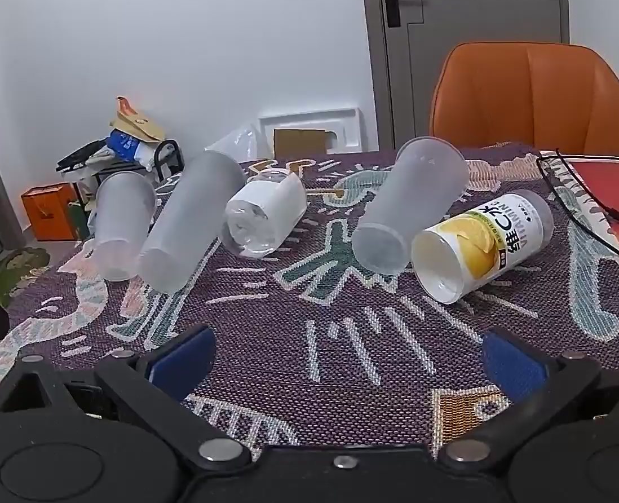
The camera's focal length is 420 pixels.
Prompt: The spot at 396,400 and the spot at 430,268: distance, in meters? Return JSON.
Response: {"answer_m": 0.116}

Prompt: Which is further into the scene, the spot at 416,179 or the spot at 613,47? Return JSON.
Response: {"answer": "spot at 613,47"}

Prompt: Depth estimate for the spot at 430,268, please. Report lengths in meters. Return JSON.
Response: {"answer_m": 0.325}

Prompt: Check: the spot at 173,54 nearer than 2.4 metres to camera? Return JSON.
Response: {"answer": true}

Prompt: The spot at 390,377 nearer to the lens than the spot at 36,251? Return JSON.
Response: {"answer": true}

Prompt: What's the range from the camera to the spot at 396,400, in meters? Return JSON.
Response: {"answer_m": 0.255}

